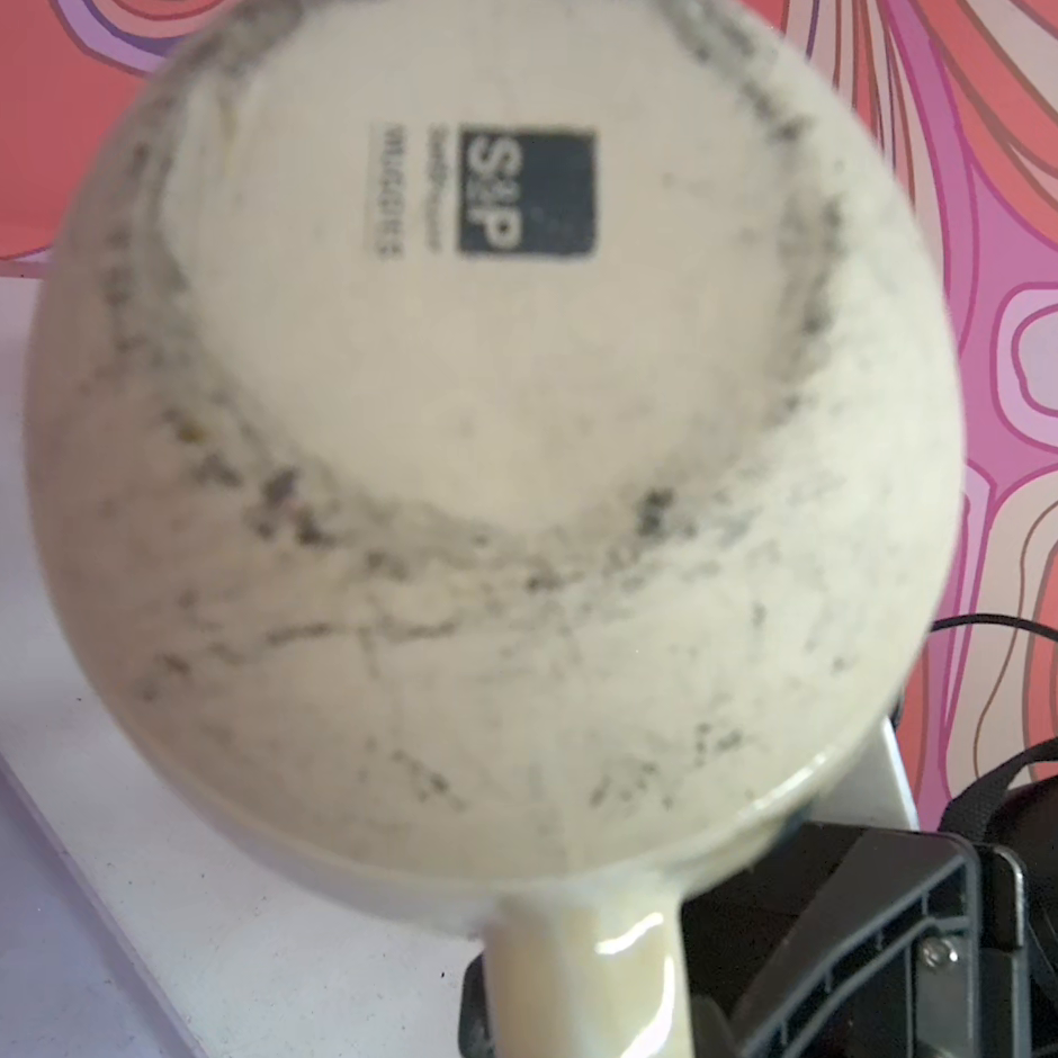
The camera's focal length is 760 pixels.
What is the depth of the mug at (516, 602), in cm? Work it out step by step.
True size ~ 6.8 cm
Edge pixels: (25, 432), (873, 726)
Size in the image = sqrt((873 - 25)**2 + (726 - 432)**2) = 898 px
Distance = focal length * true size / size in the image = 760 * 6.8 / 898 = 5.8 cm
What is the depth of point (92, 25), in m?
0.417
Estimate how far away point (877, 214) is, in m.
0.061
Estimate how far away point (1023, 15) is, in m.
0.479
